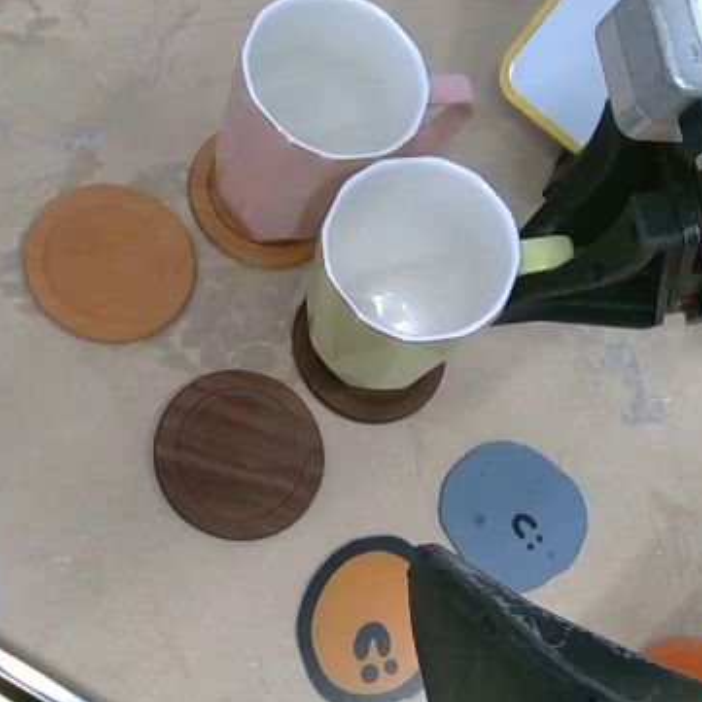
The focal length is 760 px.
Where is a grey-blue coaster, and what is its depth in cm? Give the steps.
Pixel: (514, 518)
Edges: (452, 472), (576, 556)
Apparent size = sqrt((576 - 452)^2 + (556 - 472)^2) = 150 px
True size: about 8.7 cm
Distance = focal length * true size / apparent size = 760 * 8.7 / 150 = 44.1 cm
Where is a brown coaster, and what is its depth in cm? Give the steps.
Pixel: (238, 440)
Edges: (154, 456), (323, 456)
Apparent size = 323 - 154 = 169 px
True size: about 9.0 cm
Distance = focal length * true size / apparent size = 760 * 9.0 / 169 = 40.5 cm
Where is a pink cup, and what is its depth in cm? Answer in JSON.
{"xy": [333, 88], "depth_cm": 37.2}
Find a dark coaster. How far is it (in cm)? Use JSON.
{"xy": [362, 405], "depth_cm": 41.6}
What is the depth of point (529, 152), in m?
0.480
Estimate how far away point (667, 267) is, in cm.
27.3
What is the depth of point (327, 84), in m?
0.372
